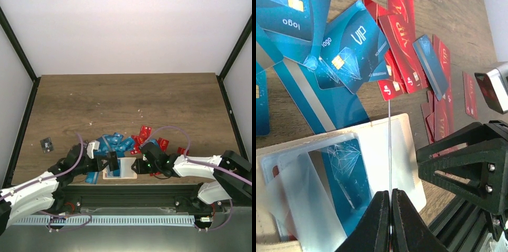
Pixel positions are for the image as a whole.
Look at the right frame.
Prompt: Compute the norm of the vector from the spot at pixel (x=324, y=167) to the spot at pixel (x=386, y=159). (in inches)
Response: 2.7 inches

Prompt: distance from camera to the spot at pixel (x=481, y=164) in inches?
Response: 8.1 inches

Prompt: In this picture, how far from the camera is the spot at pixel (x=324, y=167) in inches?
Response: 5.4 inches

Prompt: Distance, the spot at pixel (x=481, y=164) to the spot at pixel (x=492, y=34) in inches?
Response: 22.4 inches

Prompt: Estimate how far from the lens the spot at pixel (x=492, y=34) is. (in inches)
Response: 24.2 inches

